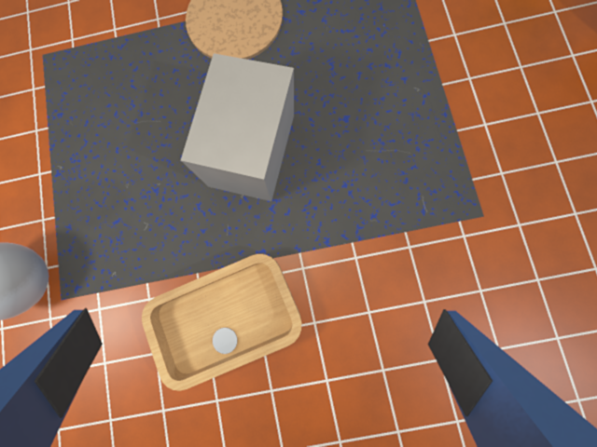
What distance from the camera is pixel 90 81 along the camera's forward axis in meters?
0.30

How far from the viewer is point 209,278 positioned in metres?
0.25

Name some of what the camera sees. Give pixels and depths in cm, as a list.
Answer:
- coaster [233,26]: 30.6 cm
- block [242,126]: 21.8 cm
- coin [225,340]: 25.8 cm
- tray [215,309]: 26.4 cm

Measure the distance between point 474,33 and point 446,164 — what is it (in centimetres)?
14.1

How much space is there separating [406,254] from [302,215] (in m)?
0.10

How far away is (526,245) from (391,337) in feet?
0.48

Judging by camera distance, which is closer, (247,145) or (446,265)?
(247,145)

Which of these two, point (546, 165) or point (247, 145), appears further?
point (546, 165)

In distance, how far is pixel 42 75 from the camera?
0.30m

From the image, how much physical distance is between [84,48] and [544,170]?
1.574 ft

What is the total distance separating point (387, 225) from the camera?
11.09 inches

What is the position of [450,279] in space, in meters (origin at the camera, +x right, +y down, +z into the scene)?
(0.132, 0.051, 0.276)

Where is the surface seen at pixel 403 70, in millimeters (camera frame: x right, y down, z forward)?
(102, -152, 305)

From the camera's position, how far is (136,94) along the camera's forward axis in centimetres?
29.8

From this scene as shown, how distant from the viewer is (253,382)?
0.851ft

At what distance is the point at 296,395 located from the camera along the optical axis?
0.26m

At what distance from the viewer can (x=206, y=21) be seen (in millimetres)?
307
